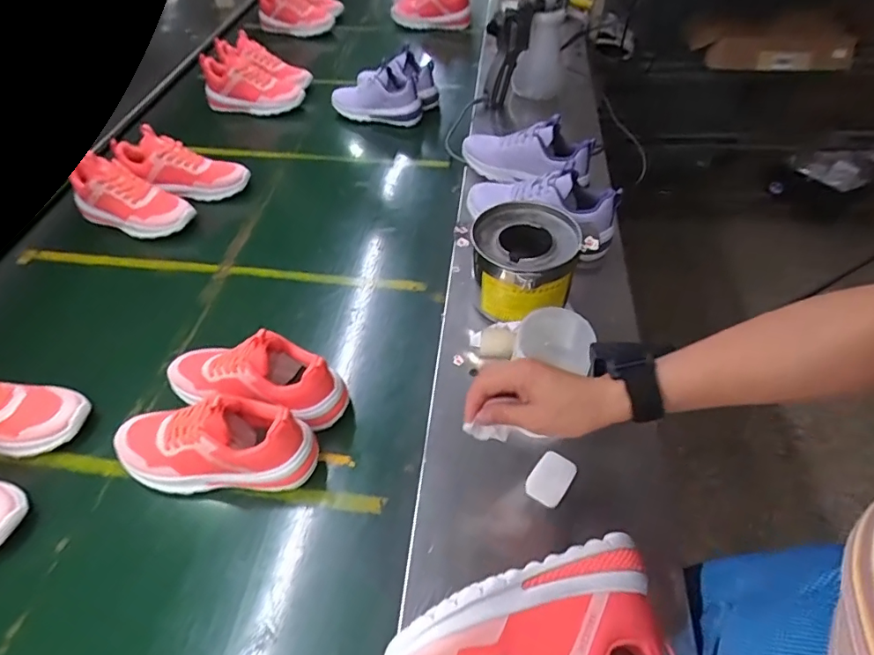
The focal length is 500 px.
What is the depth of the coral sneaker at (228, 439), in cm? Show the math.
Opposite edges: (114, 448), (317, 440)
Actual span across the line of sight ≈ 22.7 cm
Apparent span = √((317 − 114)² + (448 − 440)²) = 203 px
Distance from the camera = focal length × actual span ÷ apparent span = 500 × 22.7 ÷ 203 = 55.9 cm
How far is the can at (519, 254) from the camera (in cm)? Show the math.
Opposite edges: (518, 201), (518, 320)
Actual span across the line of sight ≈ 16.7 cm
Apparent span = 320 − 201 = 119 px
Distance from the camera = focal length × actual span ÷ apparent span = 500 × 16.7 ÷ 119 = 70.2 cm
